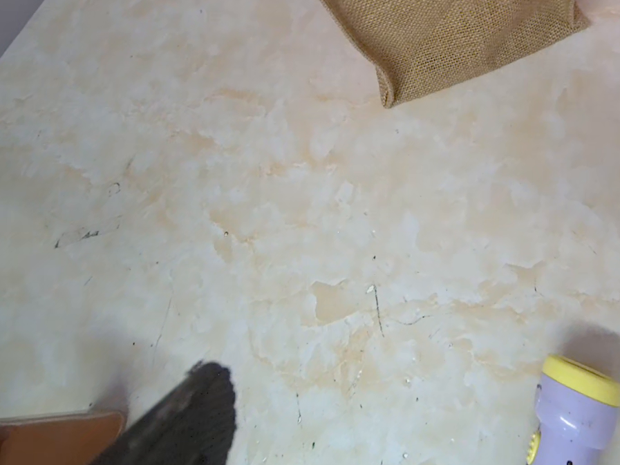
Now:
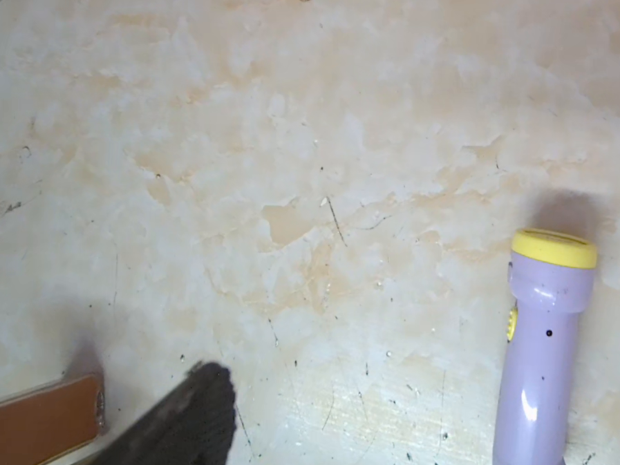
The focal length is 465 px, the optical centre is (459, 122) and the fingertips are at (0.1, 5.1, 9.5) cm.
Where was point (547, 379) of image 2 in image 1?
out of view
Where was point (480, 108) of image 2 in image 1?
[526, 231]
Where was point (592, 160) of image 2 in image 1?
out of view
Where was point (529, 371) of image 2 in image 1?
out of view
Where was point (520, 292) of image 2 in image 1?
[545, 416]
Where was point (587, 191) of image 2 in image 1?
[616, 331]
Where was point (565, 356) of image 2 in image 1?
out of view
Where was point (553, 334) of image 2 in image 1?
out of view
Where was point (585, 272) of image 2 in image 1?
[610, 409]
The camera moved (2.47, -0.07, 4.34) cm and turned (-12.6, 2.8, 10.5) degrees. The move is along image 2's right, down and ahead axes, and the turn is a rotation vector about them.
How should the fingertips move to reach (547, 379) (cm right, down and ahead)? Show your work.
In image 1: out of view, so can't triangulate
Depth ≈ 23.7 cm
Right of the camera ≈ 4.5 cm
Down from the camera ≈ 12.2 cm
From the fingertips = (right, down, depth) - fingertips = (4.5, 12.2, 23.7) - (0.1, 5.1, 9.5) = (4.4, 7.1, 14.2) cm
Would closing now pinch that exact spot? no
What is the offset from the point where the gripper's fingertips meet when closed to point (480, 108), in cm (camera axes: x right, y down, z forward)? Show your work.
In image 1: (526, 231)
Lens distortion: small
Corrected for the turn = (526, 231) rotated by (12.6, -2.8, -10.5) degrees = (511, 116)
Shift in x = 511 - 480 = 31 px
Pixels from centre = 511 - 459 = 52 px
Depth = (focal length · move right - pixels from centre · move ahead) / shift = (465 · 2.47 - 52 · 4.34) / 31 = (1148.55 - 225.68) / 31 = 922.87 / 31 = 29.8 cm
Right of the camera = (x - centre x) · depth / focal length = (480 - 459) · 29.8 / 465 = 1.3 cm
Down from the camera = (y - centre y) · depth / focal length = (108 - 122) · 29.8 / 465 = -0.9 cm
From the fingertips = (right, down, depth) - fingertips = (1.3, -0.9, 29.8) - (0.1, 5.1, 9.5) = (1.2, -6.0, 20.3) cm
Would closing now pinch that exact spot? no
